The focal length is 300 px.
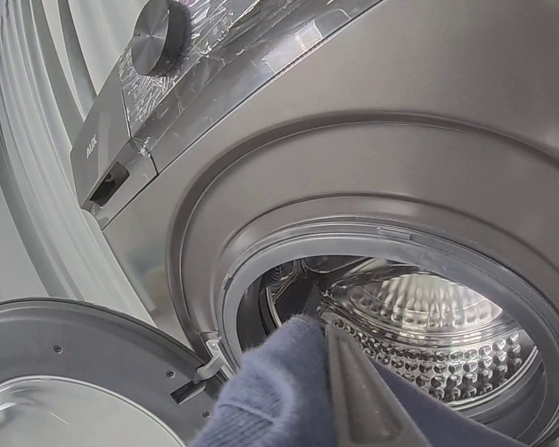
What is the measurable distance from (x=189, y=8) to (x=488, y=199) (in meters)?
0.229

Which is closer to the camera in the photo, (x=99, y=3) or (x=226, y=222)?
(x=226, y=222)

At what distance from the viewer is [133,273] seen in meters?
0.392

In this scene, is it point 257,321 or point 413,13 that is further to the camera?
point 257,321

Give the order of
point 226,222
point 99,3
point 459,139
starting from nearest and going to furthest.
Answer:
point 459,139
point 226,222
point 99,3

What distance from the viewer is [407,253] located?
0.559 feet

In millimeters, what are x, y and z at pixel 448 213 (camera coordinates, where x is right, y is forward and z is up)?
(97, 155, 3)

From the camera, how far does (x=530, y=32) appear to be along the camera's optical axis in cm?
8.5

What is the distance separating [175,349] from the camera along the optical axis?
345 mm

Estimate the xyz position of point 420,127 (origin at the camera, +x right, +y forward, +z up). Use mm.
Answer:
(73, 137, 48)

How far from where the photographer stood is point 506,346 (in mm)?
412

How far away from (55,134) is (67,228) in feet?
1.867

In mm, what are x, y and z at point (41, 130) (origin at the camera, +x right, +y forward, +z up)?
(-1328, 1354, 452)

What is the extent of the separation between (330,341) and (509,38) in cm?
14.6

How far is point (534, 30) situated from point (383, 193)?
0.118m

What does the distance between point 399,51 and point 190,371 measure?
0.378 m

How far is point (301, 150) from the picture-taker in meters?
0.183

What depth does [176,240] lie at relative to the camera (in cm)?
30.0

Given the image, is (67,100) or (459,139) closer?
(459,139)

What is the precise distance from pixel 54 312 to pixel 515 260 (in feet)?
1.413

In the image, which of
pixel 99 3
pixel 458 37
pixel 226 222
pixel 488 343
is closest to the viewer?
pixel 458 37

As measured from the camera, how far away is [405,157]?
0.495ft

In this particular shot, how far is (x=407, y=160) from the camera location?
5.95 inches
